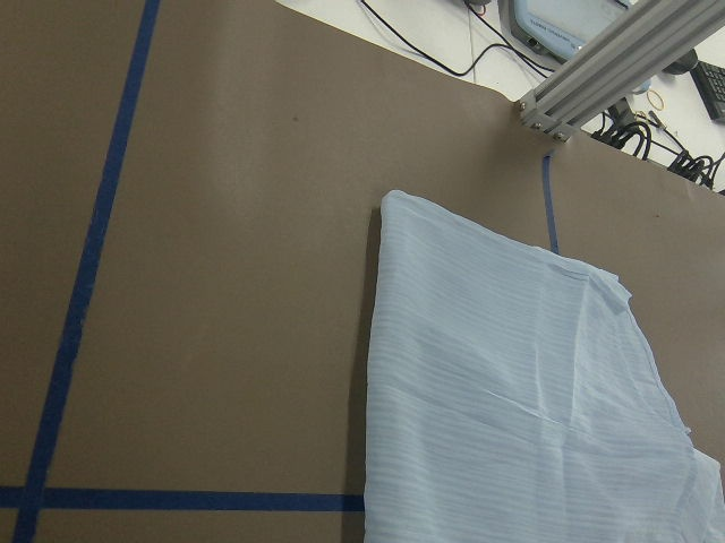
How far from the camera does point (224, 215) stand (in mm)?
368

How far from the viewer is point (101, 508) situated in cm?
27.6

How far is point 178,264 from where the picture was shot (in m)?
0.341

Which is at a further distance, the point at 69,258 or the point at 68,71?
the point at 68,71

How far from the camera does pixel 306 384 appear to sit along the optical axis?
35.3cm

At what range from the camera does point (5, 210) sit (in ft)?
0.995

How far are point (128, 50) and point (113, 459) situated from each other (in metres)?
0.280

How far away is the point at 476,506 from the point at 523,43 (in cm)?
70.4

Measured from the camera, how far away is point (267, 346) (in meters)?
0.350

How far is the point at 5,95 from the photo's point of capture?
32.5 cm

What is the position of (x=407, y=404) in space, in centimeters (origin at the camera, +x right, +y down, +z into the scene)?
(3.2, 9.3, 37.9)

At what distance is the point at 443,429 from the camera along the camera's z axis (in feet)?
1.269

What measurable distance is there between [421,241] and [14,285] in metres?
0.288

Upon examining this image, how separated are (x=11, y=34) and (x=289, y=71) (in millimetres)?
196

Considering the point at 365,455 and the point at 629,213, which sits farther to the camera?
the point at 629,213

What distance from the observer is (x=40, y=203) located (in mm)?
314

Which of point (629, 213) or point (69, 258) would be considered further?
point (629, 213)

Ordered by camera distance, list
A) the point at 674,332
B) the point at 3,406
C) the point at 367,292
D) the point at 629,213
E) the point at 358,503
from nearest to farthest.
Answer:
the point at 3,406
the point at 358,503
the point at 367,292
the point at 674,332
the point at 629,213

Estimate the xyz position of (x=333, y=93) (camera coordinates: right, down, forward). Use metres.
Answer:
(-0.026, -0.157, 0.456)

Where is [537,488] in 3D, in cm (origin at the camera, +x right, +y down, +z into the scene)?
(13.5, 16.6, 40.8)

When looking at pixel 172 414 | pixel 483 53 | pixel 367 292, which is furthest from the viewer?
pixel 483 53

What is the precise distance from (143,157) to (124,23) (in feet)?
0.368

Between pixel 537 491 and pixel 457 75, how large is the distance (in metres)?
0.538
